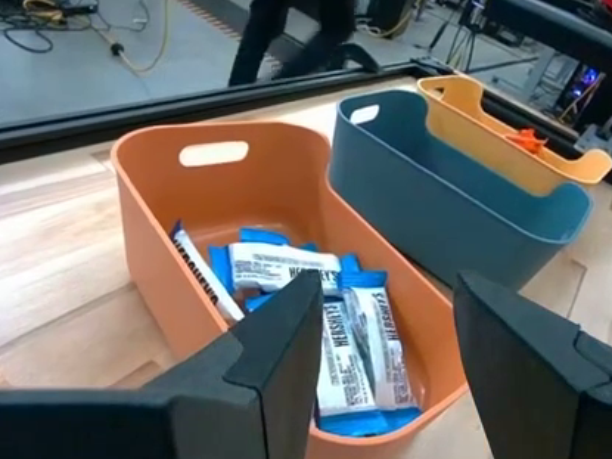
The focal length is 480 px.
Q: Is the teal bin at column 454, row 216 at a distance of less than 15 cm from the tips of the gripper fingers? (yes/no)
A: No.
Q: Is the orange bin at column 258, row 186 at a distance of less than 20 cm from the tips of the gripper fingers? (yes/no)
A: No.
